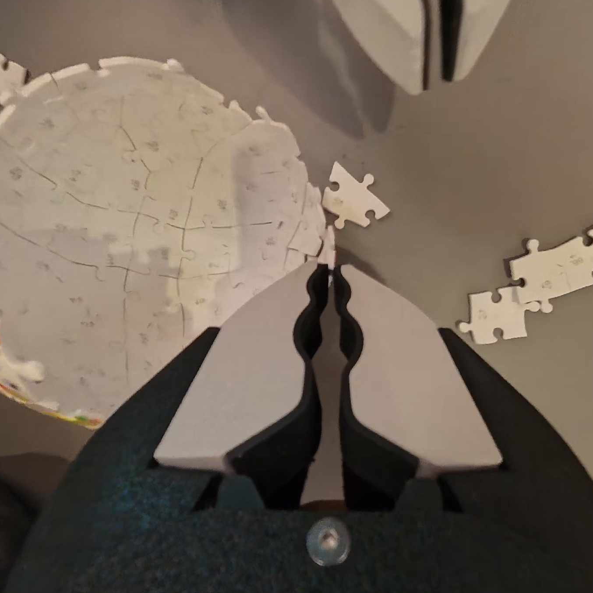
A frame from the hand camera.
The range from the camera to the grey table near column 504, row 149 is 7.0 inches.
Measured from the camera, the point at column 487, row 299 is 7.0 inches away.
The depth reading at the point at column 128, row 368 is 6.3 inches.
